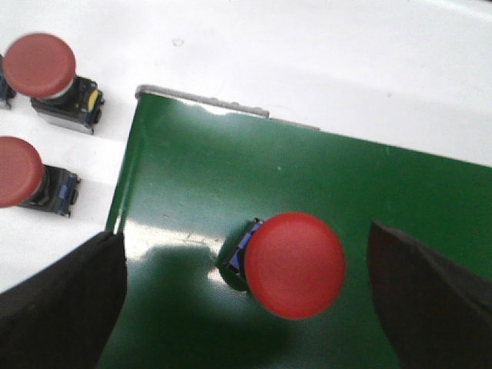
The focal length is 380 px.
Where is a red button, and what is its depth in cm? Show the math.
Pixel: (294, 260)
Endpoints: (294, 212), (294, 318)
Span in the image = 318 − 212 = 106 px
Physical span ≈ 4.0 cm
Depth = focal length × physical span / span in the image = 380 × 4.0 / 106 = 14.3 cm
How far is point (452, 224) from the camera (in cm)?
22.8
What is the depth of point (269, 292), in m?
0.142
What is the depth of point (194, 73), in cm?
30.1
